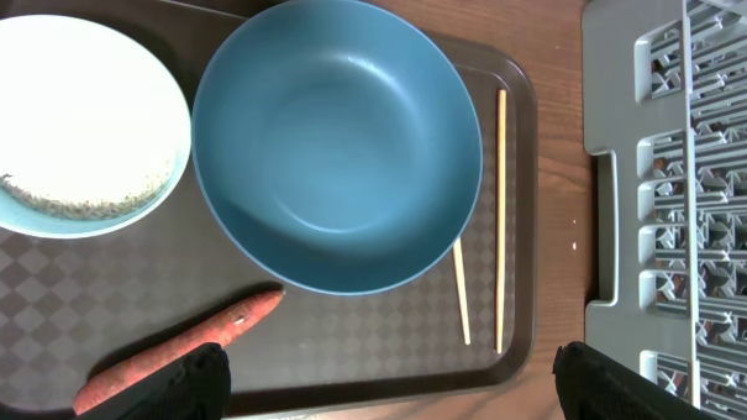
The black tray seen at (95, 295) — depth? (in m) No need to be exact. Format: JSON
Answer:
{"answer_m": 0.25}
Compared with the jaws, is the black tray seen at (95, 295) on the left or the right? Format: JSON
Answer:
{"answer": "left"}
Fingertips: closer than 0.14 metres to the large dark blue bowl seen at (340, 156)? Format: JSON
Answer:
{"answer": false}
